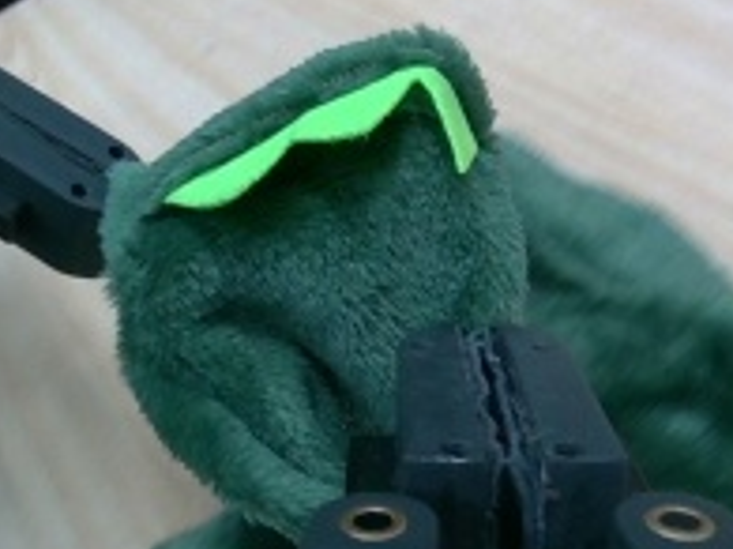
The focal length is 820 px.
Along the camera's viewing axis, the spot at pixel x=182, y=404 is 115 mm out.
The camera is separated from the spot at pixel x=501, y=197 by 123 mm.
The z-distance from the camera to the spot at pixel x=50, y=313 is 293 mm.
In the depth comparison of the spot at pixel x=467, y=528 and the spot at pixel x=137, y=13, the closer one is the spot at pixel x=467, y=528.
